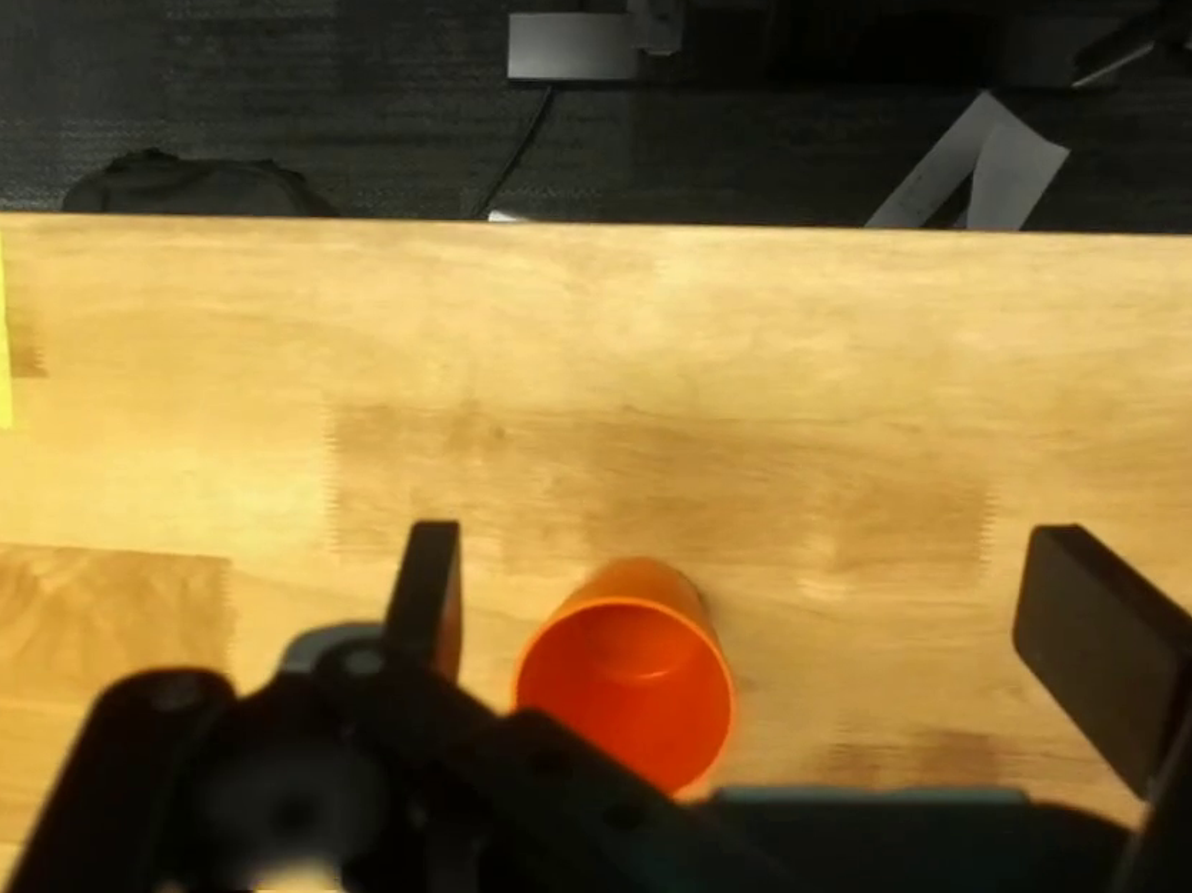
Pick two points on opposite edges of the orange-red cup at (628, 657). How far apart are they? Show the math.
Real span ≈ 8.2 cm
Opposite edges: (552, 615), (733, 715)
Span in pixels = √((733 − 552)² + (715 − 615)²) = 207 px
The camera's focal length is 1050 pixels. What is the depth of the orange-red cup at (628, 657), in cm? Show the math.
Distance from the camera = focal length × real span ÷ span in pixels = 1050 × 8.2 ÷ 207 = 41.6 cm
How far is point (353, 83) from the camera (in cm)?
116.9
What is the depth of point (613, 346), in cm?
42.4
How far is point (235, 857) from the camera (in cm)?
10.8
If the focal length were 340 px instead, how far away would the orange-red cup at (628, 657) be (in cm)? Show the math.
Distance from the camera = focal length × real span ÷ span in pixels = 340 × 8.2 ÷ 207 = 13.5 cm
